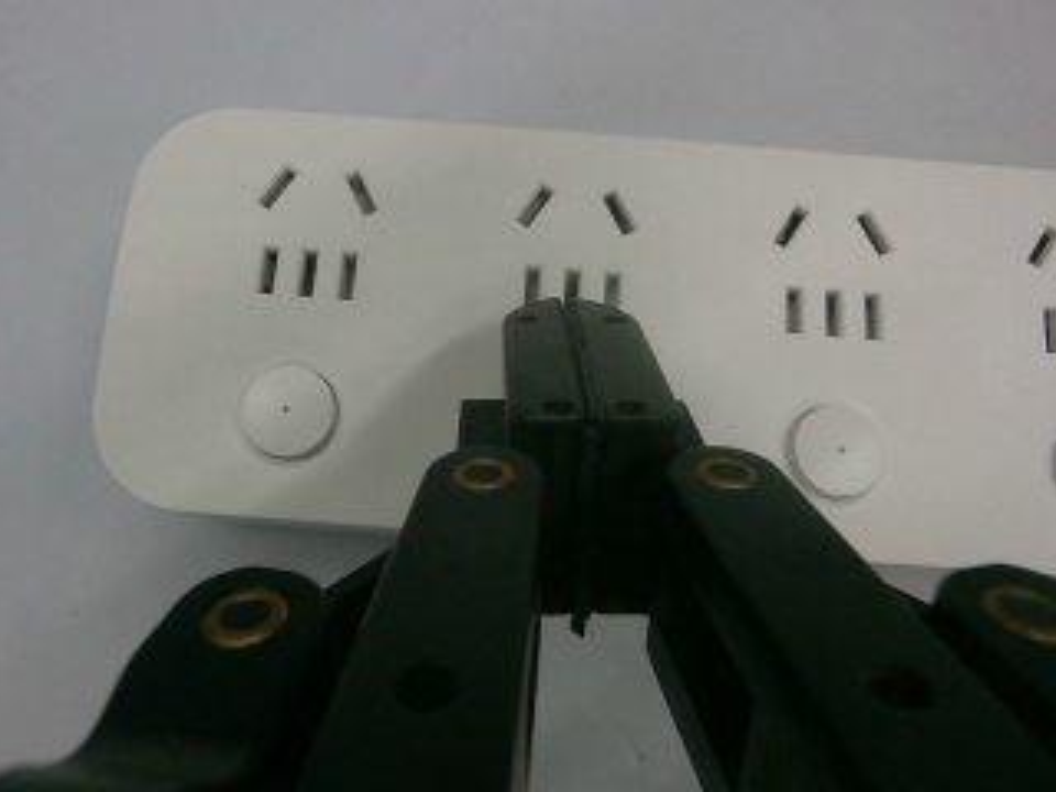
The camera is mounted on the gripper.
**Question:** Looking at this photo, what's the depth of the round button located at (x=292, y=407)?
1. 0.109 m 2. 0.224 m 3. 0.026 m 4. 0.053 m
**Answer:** 1

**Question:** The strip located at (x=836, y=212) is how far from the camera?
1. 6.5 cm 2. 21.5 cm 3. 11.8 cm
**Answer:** 3

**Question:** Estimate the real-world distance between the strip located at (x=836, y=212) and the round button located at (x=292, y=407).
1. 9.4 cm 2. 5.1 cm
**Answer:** 1

